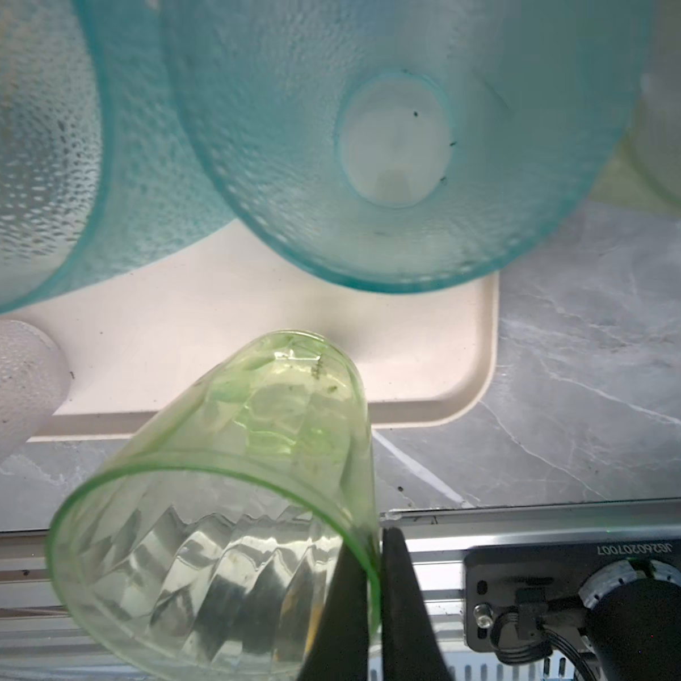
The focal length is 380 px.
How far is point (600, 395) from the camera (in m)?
0.205
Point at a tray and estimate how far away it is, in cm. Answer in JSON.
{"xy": [150, 327], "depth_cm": 19.7}
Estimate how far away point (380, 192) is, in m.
0.176
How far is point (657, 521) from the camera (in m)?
0.226
